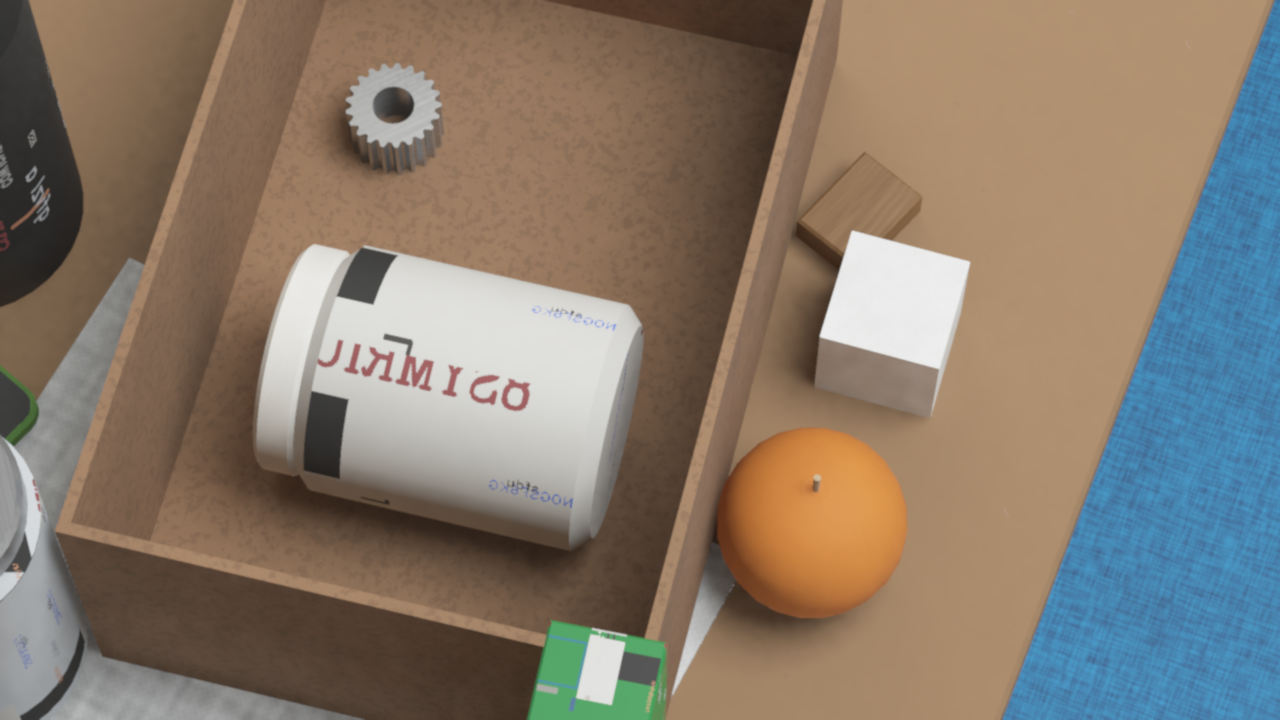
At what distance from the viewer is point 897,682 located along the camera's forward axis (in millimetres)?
1332

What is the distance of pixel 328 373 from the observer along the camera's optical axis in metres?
1.28

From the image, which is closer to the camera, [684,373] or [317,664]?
[317,664]

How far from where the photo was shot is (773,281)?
4.480 feet

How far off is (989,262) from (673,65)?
0.14 m

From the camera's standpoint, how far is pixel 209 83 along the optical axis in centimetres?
129.3

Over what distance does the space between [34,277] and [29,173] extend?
6.9 centimetres

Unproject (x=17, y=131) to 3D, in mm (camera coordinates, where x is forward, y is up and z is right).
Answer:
(1301, 79, -216)

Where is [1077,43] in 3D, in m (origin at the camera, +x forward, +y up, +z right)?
(1.439, 0.121, 0.168)

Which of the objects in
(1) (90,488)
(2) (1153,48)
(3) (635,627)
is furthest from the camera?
(2) (1153,48)

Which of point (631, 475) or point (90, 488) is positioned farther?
point (631, 475)

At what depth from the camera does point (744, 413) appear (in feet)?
4.50

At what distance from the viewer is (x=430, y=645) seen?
4.051 ft

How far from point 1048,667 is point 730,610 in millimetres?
709

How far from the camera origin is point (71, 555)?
1242mm

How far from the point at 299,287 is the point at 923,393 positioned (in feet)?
0.76

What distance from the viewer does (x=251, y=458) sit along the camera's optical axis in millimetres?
1362

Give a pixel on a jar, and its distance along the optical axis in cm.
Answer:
(448, 393), 128.0 cm
